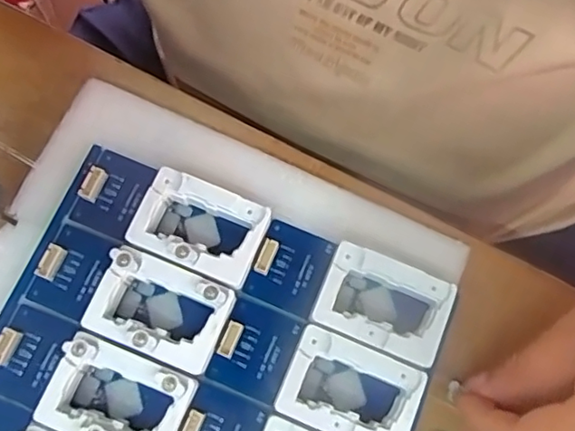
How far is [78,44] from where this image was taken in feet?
1.009

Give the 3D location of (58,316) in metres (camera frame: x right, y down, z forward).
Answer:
(-0.105, 0.046, 0.262)

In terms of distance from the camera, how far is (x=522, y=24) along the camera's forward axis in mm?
232

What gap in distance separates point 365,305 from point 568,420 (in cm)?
9.5

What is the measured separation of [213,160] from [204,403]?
119 mm

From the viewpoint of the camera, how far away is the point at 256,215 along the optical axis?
0.263m

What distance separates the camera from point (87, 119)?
288 mm

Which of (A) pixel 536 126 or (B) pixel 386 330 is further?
(A) pixel 536 126

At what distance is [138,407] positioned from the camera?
0.253 m

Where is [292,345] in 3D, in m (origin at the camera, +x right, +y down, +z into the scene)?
(0.002, 0.060, 0.263)

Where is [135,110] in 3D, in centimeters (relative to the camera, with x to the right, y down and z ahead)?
(-7.7, -5.4, 29.1)

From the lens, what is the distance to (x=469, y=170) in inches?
12.05

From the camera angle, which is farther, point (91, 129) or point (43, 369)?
point (91, 129)

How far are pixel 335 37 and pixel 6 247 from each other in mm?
184

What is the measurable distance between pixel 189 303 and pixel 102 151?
0.088 meters

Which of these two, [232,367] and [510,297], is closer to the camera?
[232,367]

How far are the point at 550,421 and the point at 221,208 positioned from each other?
6.26 inches

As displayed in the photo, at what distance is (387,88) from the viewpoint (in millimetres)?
269

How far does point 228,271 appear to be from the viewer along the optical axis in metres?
0.255

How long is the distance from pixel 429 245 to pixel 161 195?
13.2cm

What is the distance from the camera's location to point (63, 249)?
0.875ft
